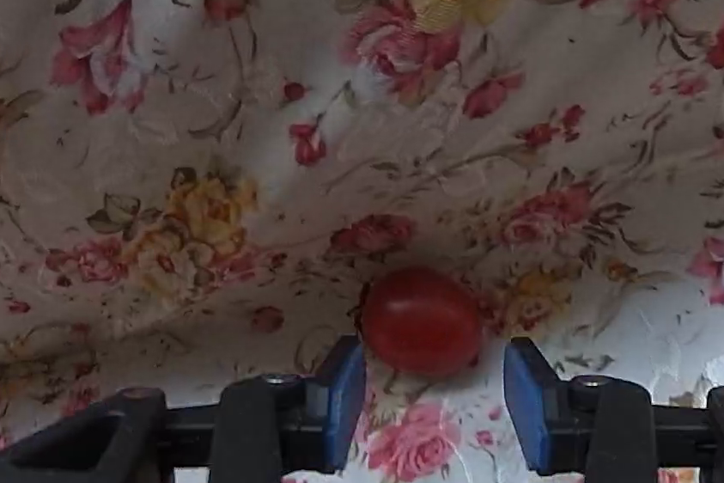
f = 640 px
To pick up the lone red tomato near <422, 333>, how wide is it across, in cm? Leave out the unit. 4.1
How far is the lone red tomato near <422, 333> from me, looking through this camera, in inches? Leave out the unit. 7.5
